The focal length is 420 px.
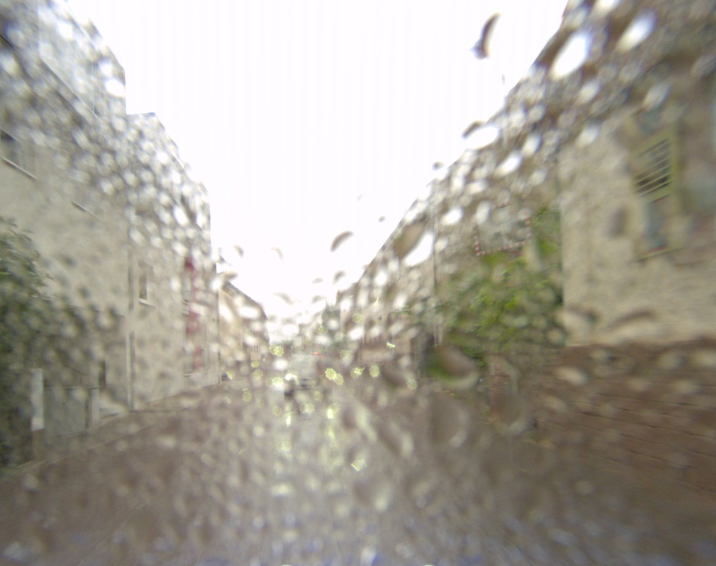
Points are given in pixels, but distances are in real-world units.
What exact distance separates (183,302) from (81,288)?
766cm

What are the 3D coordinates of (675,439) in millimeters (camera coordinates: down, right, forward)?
(1468, 2848, 4257)

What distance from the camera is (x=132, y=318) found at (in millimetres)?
11003

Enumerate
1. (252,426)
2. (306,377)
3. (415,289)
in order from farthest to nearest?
(415,289) > (306,377) > (252,426)

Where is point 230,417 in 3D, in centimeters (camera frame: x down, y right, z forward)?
(348, -340, 1034)

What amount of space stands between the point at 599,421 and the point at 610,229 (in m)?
2.15

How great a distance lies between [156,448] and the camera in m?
6.62

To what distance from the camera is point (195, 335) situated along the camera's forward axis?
1679 centimetres

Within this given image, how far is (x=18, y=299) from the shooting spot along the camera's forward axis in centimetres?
455

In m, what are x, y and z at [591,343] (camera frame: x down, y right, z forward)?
(0.75, 2.62, 5.40)

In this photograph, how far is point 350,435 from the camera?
312 inches

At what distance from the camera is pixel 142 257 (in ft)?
40.0

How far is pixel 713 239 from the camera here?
4.32m

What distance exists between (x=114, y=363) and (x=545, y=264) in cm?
1022

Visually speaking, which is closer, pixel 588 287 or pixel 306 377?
pixel 588 287

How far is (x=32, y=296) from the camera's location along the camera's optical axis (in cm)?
437

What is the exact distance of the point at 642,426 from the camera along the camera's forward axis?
15.1 ft

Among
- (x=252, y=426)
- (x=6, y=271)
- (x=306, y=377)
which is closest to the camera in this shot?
(x=6, y=271)

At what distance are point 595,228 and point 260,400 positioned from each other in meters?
11.3

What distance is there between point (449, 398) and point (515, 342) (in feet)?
21.7

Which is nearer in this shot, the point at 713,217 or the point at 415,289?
the point at 713,217

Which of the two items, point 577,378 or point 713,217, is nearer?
point 713,217

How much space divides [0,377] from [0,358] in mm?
575
